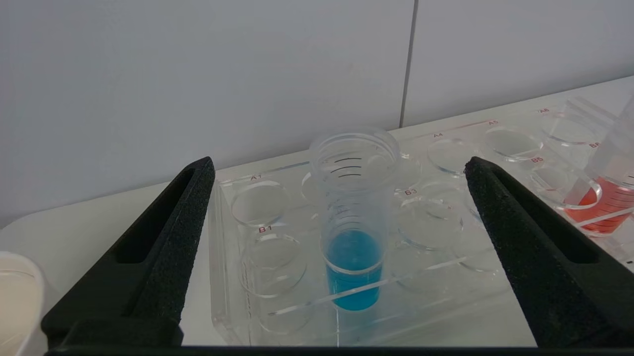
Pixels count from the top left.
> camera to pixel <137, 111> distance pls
0.249 meters
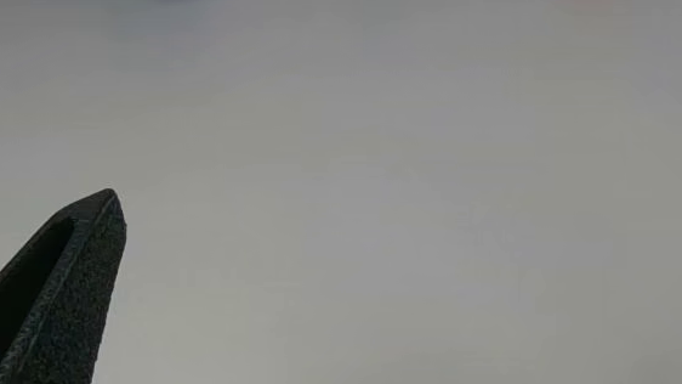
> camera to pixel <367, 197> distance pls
0.335 meters
